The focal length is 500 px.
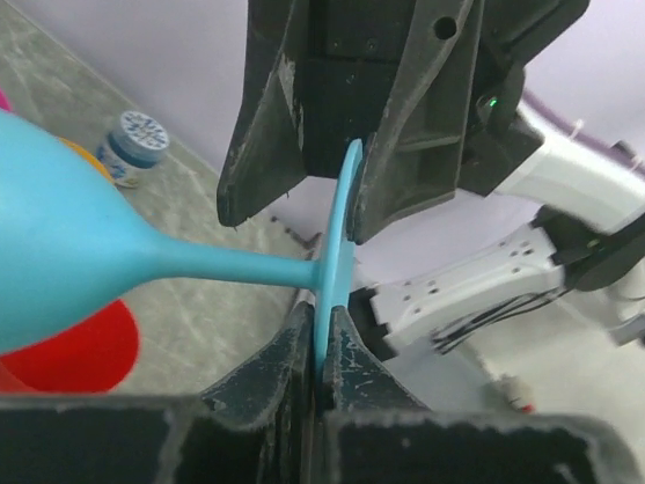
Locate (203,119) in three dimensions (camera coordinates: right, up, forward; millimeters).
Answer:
(-180, 185, 771)

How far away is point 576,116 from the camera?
26.13 inches

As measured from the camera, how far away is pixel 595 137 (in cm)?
67.3

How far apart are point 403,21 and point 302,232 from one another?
653 millimetres

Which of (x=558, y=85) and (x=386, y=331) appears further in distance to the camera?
(x=558, y=85)

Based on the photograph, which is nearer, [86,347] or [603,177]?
[86,347]

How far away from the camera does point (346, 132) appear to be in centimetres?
21.4

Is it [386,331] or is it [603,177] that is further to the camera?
[386,331]

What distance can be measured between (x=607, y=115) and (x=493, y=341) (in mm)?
557

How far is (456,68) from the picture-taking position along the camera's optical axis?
0.173 meters

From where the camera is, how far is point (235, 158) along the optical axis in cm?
15.7

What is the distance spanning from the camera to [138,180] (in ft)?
2.037

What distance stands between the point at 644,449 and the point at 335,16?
138.6 centimetres

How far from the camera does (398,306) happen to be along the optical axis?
534 mm

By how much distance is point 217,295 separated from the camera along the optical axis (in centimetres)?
61.5

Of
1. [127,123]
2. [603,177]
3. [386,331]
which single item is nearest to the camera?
[603,177]

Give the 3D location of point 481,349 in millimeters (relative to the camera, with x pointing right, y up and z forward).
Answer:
(347, -234, 1071)

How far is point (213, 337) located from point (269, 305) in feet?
0.365

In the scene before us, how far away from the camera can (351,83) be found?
0.208 m

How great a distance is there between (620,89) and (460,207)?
26.8 centimetres

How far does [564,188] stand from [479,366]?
0.649m

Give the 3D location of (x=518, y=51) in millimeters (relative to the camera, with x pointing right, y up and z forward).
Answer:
(112, 109, 282)

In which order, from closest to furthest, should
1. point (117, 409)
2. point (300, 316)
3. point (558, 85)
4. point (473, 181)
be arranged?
point (117, 409) < point (300, 316) < point (473, 181) < point (558, 85)
